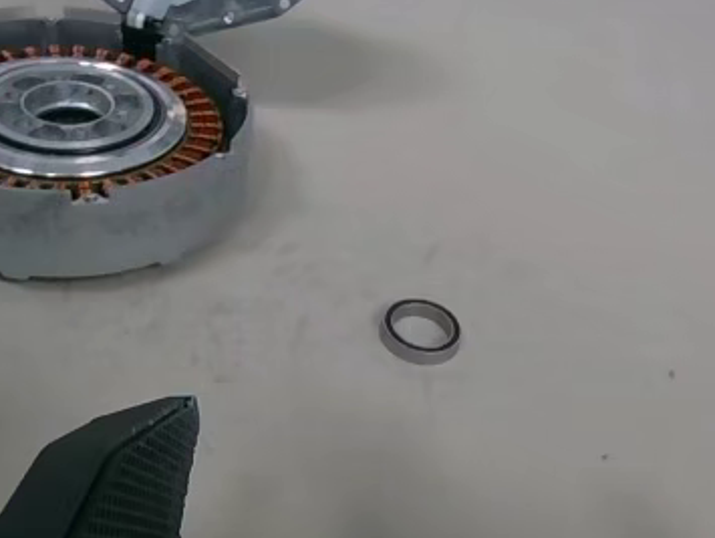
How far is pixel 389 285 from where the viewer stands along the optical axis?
21.6cm

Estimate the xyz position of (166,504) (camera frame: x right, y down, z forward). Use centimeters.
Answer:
(-2.2, 2.7, 9.0)

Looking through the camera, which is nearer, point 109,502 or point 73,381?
point 109,502

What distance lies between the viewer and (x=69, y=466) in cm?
7.5

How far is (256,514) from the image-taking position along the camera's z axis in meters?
0.15

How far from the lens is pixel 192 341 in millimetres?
189

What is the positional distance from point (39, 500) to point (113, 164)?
0.460 ft

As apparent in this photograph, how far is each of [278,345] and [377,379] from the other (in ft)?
0.08

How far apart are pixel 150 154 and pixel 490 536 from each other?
0.12m

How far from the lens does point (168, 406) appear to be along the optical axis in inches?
3.70

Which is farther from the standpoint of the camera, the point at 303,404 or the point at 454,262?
the point at 454,262

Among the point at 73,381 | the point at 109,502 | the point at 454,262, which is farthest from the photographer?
the point at 454,262

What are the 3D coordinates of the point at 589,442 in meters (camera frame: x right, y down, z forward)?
(0.054, 0.040, 0.182)

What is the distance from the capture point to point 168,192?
0.19 meters

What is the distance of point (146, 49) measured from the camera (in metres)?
0.25

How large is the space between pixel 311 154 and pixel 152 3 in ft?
0.21

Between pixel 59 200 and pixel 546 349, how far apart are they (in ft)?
0.41

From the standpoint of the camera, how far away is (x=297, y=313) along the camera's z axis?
20.2cm

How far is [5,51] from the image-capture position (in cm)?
23.3

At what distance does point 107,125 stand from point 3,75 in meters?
0.04

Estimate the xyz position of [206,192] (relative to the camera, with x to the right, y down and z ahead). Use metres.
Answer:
(-0.037, -0.018, 0.199)

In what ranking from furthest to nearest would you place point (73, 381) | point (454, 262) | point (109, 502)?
point (454, 262) → point (73, 381) → point (109, 502)
